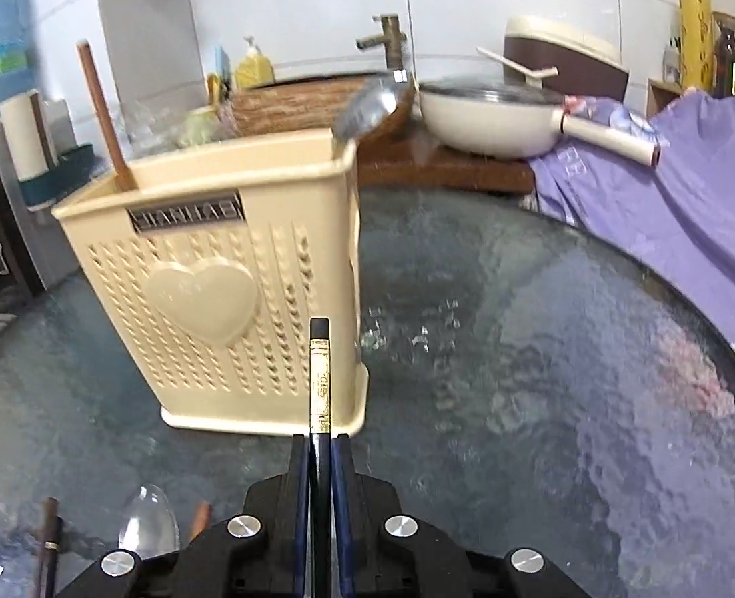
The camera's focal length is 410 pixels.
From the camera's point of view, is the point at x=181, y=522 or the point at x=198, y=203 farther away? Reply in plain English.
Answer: The point at x=181, y=522 is further away.
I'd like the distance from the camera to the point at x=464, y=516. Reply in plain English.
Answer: Its depth is about 18.6 cm.
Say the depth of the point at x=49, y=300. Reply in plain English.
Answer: 39.5 cm.
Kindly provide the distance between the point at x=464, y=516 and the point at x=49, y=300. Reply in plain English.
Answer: Somewhere around 50.1 cm.
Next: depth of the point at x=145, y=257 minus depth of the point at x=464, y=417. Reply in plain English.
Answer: My estimate is -7.6 cm.
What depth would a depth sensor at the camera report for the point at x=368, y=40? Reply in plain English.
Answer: About 82.8 cm.
